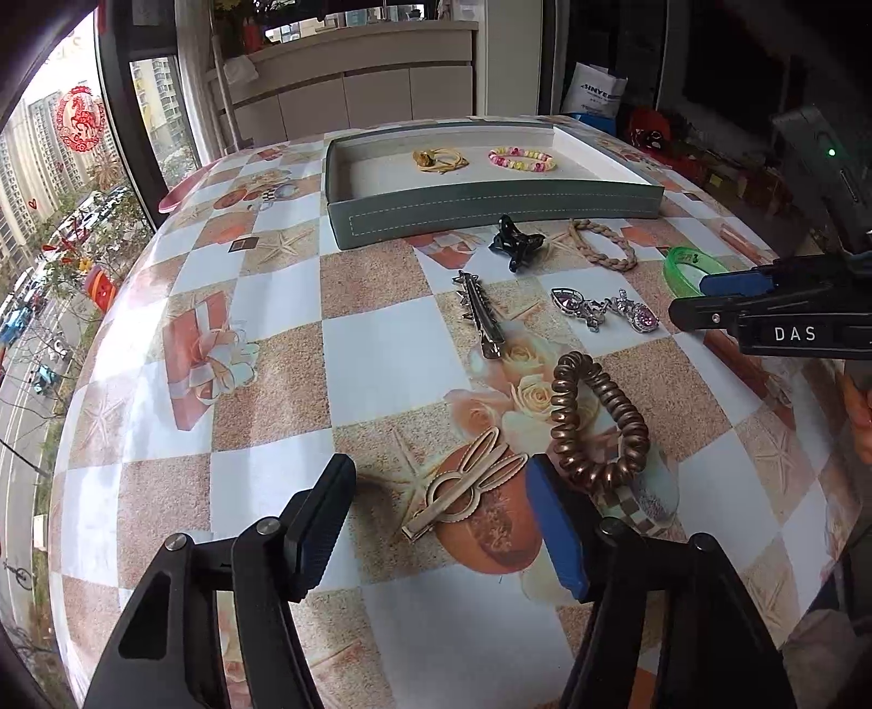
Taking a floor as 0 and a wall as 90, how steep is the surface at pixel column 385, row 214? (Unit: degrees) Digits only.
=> 88
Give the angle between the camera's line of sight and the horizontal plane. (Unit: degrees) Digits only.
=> 51
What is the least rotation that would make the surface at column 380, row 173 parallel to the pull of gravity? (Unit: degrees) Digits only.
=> 88
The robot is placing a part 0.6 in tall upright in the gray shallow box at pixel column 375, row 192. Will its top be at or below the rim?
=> yep
